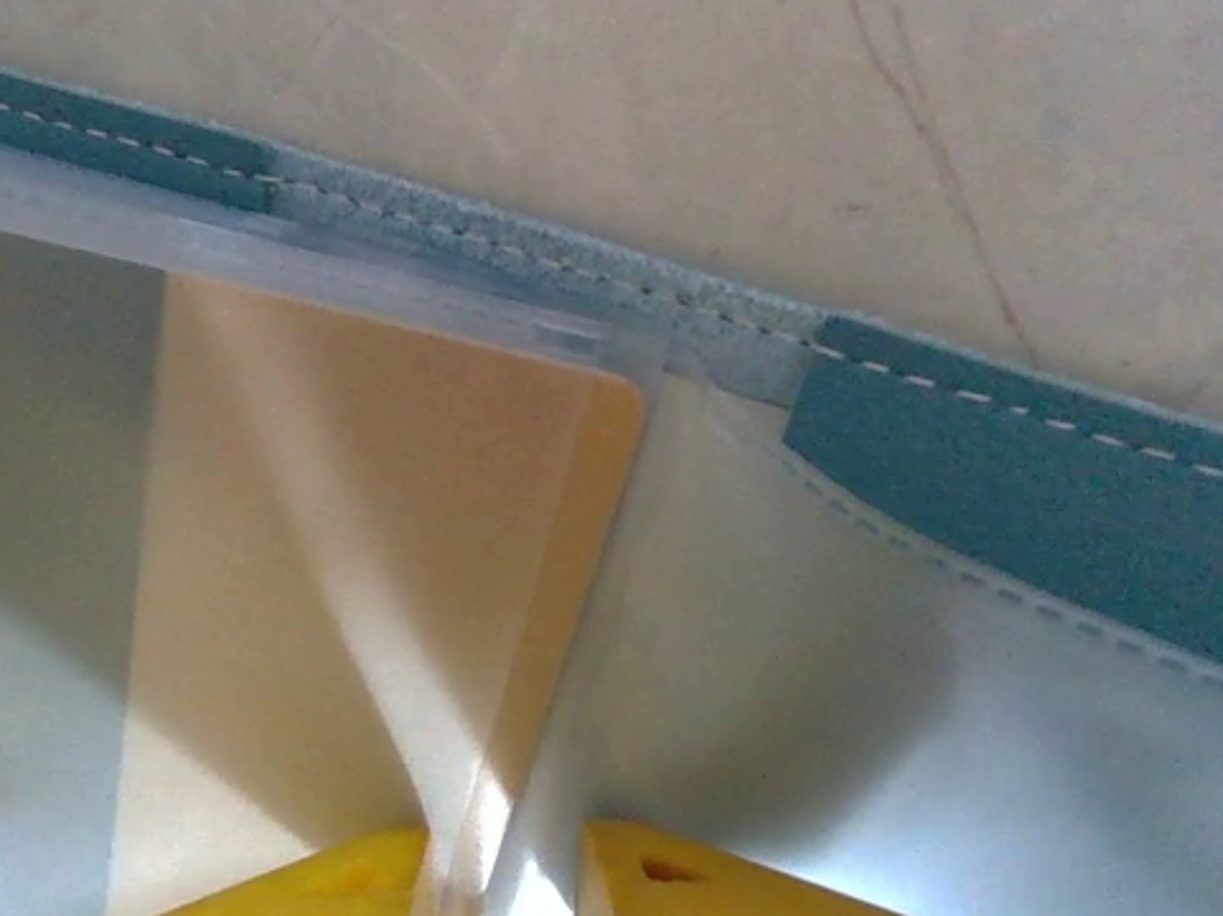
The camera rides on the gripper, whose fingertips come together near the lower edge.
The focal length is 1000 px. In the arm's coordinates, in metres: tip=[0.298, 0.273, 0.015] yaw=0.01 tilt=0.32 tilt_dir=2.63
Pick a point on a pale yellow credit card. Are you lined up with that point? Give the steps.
Pale yellow credit card: pixel (326, 548)
Where the gripper would land: (509, 872)
Offset right in the picture ≈ -0.014 m
Offset up in the picture ≈ 0.033 m
Picture right, in the arm's axes = (cos(yaw), sin(yaw)) = (cos(0.01), sin(0.01)) = (1.000, 0.010)
Picture up, in the arm's axes = (-sin(yaw), cos(yaw)) = (-0.010, 1.000)
Move = offset right × picture right + offset up × picture up = -0.014 × (1.000, 0.010) + 0.033 × (-0.010, 1.000) = (-0.014, 0.033) m
Goal = tip + move = (0.298, 0.273) + (-0.014, 0.033) = (0.284, 0.306) m
Length of the move = √((-0.014)² + 0.033²) = 0.036 m
Lined up (within 0.02 m)? 0.036 ≥ 0.02, so no
